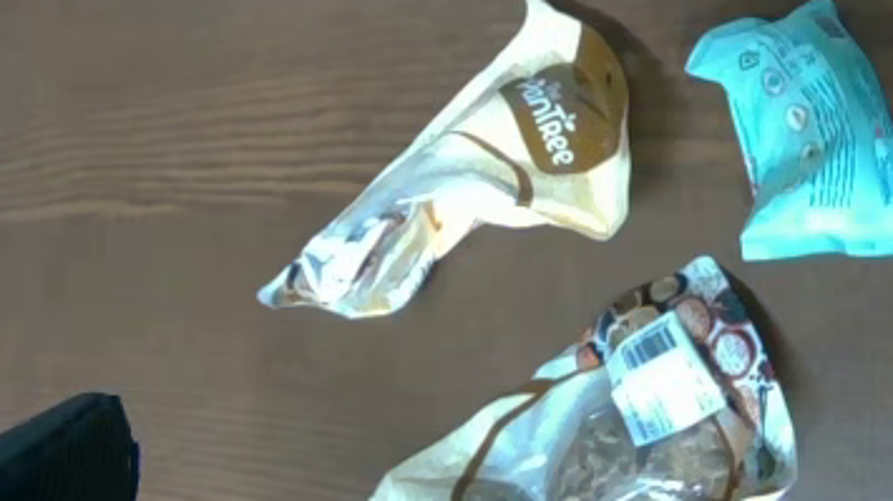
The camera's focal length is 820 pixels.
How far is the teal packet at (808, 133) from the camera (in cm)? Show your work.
Real size: about 10.2 cm
Endpoints: (775, 22), (845, 253)
Size in the image = sqrt((845 - 775)^2 + (253 - 22)^2) = 241 px
Depth = focal length * real size / size in the image = 820 * 10.2 / 241 = 34.7 cm
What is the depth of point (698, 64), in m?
0.374
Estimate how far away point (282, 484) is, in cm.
42.7
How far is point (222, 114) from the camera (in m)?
0.515
